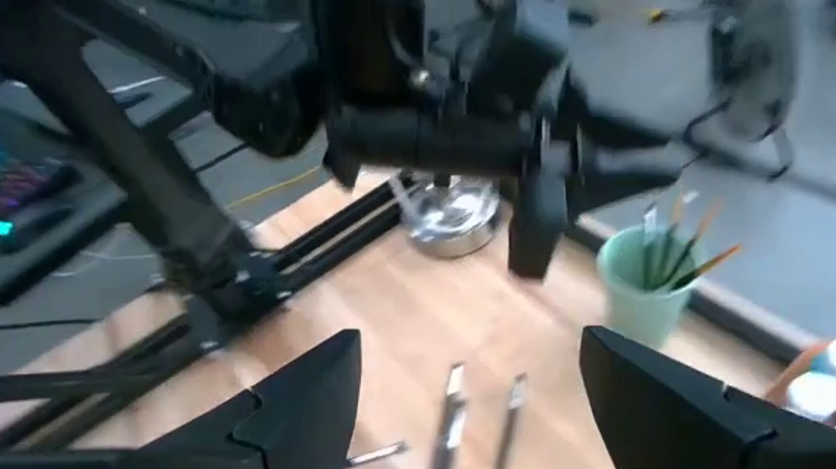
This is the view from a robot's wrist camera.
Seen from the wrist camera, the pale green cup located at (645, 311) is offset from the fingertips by 16.8 cm right.
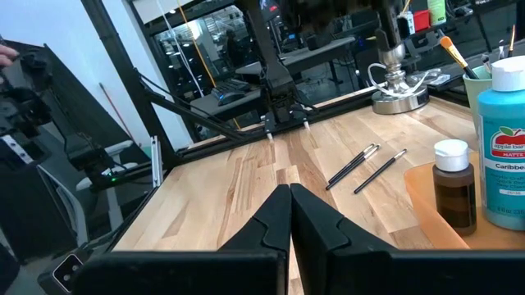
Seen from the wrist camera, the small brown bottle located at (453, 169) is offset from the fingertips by 16.2 cm right.
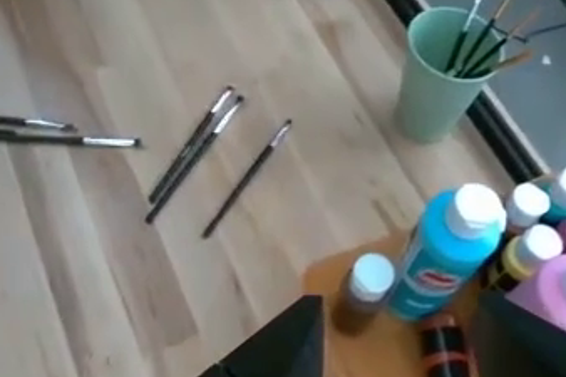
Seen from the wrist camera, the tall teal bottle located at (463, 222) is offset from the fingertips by 5.0 cm right.
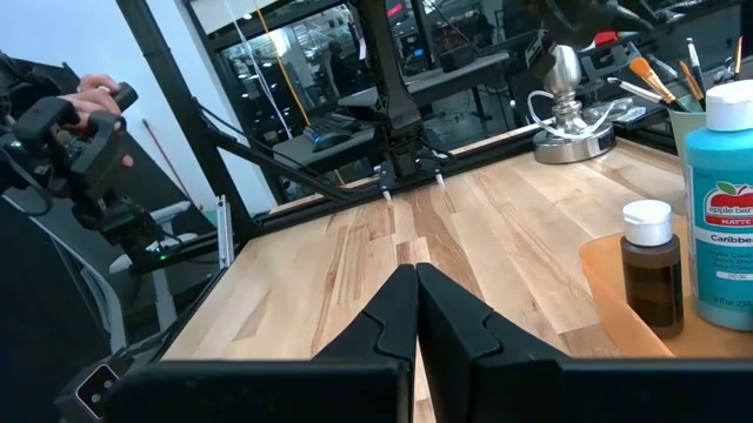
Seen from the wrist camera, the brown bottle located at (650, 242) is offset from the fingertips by 16.2 cm right.
